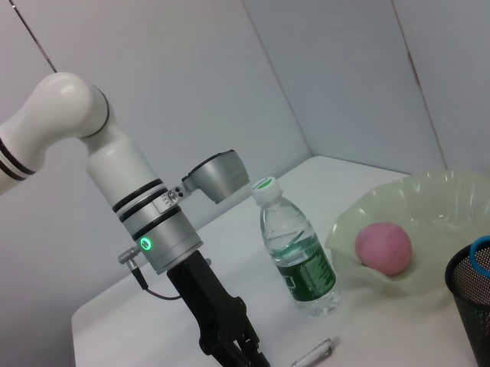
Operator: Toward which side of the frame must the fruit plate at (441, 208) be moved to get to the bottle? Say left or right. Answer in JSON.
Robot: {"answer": "left"}
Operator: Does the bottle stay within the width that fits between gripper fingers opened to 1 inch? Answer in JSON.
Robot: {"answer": false}
